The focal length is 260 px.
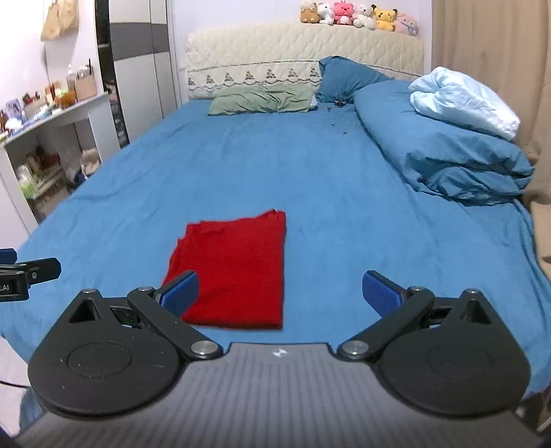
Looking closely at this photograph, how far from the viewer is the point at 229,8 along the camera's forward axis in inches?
56.91

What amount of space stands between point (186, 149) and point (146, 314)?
104.7 cm

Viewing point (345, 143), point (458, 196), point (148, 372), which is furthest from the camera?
point (345, 143)

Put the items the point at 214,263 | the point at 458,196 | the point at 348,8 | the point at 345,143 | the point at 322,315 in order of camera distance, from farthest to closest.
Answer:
1. the point at 348,8
2. the point at 345,143
3. the point at 458,196
4. the point at 214,263
5. the point at 322,315

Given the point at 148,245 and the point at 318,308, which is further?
the point at 148,245

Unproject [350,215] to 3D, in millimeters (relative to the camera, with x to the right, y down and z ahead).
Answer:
(171, 1, 604)

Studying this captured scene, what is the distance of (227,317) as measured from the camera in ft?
1.28

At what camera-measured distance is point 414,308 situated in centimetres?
7.3

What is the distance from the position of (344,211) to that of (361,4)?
169.5 cm

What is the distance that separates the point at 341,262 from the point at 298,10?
1808mm

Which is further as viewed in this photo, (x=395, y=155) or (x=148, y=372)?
(x=395, y=155)

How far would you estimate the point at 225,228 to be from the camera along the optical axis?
0.56 m

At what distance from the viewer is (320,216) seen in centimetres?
60.9

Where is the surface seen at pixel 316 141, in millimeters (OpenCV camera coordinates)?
(152, -304, 1011)

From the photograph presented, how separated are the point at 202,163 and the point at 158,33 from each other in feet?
4.75

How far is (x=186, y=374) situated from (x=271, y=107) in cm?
150.2

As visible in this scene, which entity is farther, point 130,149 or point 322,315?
point 130,149

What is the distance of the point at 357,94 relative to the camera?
124.2 cm

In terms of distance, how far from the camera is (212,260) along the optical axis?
1.621ft

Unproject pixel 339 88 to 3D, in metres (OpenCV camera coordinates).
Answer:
(0.383, -0.814, 1.467)

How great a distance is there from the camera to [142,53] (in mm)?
1309

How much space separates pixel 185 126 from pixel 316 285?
3.892 feet

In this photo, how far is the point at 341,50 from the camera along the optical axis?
1.47m
